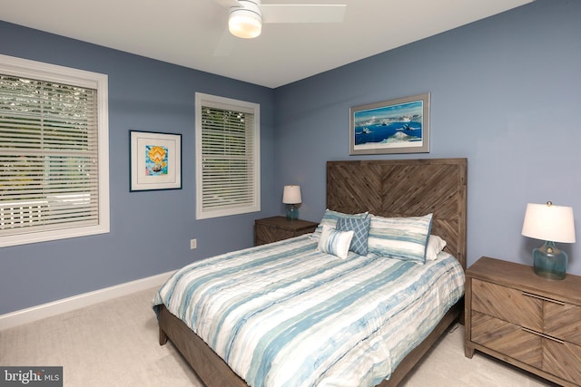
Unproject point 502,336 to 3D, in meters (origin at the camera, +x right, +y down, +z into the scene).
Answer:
(1.50, 1.02, 2.07)

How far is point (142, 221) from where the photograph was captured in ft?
11.3

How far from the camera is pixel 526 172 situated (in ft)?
7.83

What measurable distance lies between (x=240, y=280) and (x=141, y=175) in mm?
2076

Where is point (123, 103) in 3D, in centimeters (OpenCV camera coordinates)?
(-185, -99, 322)

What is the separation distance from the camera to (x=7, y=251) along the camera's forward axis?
8.66ft

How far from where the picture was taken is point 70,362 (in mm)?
2162

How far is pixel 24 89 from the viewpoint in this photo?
2.70 m

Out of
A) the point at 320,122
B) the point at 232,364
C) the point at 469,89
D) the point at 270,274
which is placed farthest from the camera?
the point at 320,122

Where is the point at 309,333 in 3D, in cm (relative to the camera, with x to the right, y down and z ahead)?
(9, 69, 145)

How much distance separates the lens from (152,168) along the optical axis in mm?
3459

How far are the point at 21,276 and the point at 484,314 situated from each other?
13.0ft

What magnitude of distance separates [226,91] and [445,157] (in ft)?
9.59

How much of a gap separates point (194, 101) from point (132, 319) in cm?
263

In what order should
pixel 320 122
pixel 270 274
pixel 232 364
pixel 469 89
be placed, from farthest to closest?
pixel 320 122 → pixel 469 89 → pixel 270 274 → pixel 232 364

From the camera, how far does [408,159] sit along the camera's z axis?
3.04m

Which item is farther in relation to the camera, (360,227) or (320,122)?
(320,122)

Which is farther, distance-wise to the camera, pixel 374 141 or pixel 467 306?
pixel 374 141

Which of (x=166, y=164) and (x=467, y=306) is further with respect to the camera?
(x=166, y=164)

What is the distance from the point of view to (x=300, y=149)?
4.30 m

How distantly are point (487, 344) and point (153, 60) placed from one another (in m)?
4.26

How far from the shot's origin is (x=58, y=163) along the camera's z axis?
2896 millimetres

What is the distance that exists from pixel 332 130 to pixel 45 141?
3.10m
